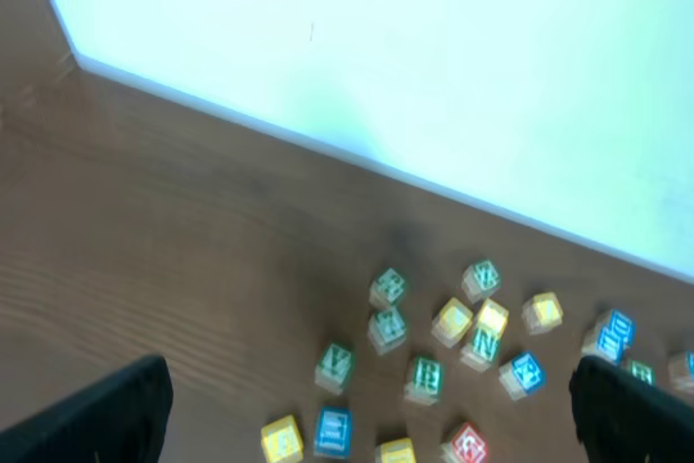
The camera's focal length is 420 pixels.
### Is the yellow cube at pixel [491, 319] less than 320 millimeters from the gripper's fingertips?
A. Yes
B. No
B. No

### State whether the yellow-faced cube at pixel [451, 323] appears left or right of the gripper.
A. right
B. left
A. right

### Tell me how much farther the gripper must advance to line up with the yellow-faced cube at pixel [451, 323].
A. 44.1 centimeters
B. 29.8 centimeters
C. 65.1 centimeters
B. 29.8 centimeters

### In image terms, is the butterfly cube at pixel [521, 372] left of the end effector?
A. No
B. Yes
A. No

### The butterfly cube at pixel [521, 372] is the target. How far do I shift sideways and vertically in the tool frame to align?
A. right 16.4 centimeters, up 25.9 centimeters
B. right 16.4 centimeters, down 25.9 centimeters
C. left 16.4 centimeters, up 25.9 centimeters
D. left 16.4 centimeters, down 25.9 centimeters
B. right 16.4 centimeters, down 25.9 centimeters

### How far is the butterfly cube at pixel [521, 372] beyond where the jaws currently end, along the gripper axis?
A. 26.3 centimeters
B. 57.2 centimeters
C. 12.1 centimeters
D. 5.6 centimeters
A. 26.3 centimeters

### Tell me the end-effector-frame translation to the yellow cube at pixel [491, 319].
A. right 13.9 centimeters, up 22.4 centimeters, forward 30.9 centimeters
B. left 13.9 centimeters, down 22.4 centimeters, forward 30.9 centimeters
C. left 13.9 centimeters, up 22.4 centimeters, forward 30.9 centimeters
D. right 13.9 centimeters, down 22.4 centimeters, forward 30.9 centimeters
D. right 13.9 centimeters, down 22.4 centimeters, forward 30.9 centimeters

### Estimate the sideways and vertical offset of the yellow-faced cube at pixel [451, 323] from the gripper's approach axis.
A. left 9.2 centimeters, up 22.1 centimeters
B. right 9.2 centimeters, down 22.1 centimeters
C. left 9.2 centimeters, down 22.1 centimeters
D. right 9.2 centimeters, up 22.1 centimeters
B. right 9.2 centimeters, down 22.1 centimeters

